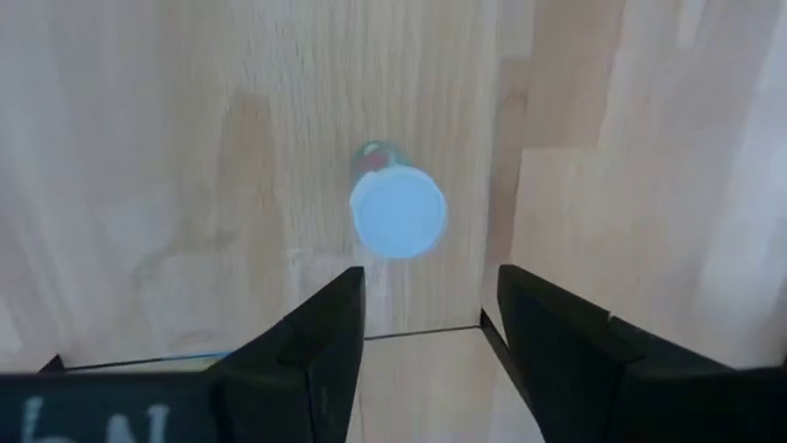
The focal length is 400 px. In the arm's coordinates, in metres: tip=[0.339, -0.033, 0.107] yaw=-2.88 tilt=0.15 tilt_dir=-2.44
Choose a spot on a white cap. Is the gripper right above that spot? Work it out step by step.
White cap: at (397, 201)
Going straight down, the gripper lands at: (395, 215)
Offset right in the picture ~ -0.008 m
Offset up in the picture ~ 0.023 m
Picture right, in the arm's axes = (cos(yaw), sin(yaw)) = (cos(-2.88), sin(-2.88)) = (-0.966, -0.259)
Picture up, in the arm's axes = (-sin(yaw), cos(yaw)) = (0.259, -0.966)
Move = offset right * picture right + offset up * picture up = -0.008 * (-0.966, -0.259) + 0.023 * (0.259, -0.966) = (0.014, -0.020) m
Target = tip + move = (0.339, -0.033) + (0.014, -0.020) = (0.353, -0.053) m
Length of the move = sqrt(0.014**2 + (-0.020)**2) = 0.024 m
Lined up (within 0.02 m)? 0.024 >= 0.02, so no
